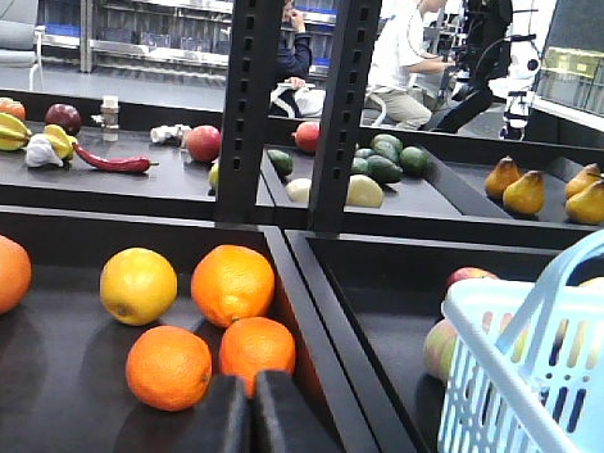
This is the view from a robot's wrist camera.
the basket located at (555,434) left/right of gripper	right
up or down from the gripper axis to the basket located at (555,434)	down
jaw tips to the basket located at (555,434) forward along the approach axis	17.7 centimeters
